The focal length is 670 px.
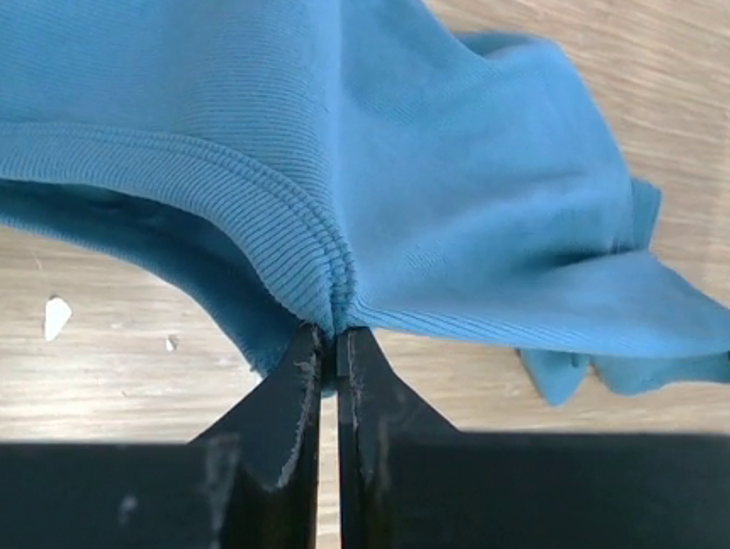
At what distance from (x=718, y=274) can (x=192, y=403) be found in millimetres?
362

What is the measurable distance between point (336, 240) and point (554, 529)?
4.48 inches

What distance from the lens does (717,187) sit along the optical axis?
1.451 feet

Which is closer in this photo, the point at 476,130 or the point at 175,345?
the point at 175,345

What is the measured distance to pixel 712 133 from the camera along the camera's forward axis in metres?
0.431

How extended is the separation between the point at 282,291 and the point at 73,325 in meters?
0.155

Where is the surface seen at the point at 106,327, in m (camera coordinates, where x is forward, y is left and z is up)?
(0.266, 0.104, -0.021)

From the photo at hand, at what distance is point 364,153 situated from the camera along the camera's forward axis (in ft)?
0.919

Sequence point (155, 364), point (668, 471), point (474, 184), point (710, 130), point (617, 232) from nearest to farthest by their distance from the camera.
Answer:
1. point (668, 471)
2. point (155, 364)
3. point (474, 184)
4. point (617, 232)
5. point (710, 130)

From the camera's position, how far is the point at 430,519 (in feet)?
0.105

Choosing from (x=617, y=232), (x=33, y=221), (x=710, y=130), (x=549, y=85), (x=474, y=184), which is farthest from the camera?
(x=710, y=130)

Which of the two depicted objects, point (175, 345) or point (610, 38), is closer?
point (175, 345)

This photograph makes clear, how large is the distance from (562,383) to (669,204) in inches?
5.38

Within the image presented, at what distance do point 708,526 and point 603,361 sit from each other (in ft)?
1.258

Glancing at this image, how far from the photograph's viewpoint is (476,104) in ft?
1.025

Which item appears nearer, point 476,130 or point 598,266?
point 476,130

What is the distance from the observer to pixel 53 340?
0.257 m

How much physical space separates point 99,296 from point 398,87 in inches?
6.10

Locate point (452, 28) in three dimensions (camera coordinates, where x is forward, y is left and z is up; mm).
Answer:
(323, -43, 121)

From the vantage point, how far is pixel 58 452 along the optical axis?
0.033 metres

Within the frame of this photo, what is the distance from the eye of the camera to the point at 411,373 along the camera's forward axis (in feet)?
1.128

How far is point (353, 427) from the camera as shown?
0.085 meters

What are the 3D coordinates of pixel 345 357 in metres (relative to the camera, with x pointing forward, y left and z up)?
(0.115, 0.003, -0.014)
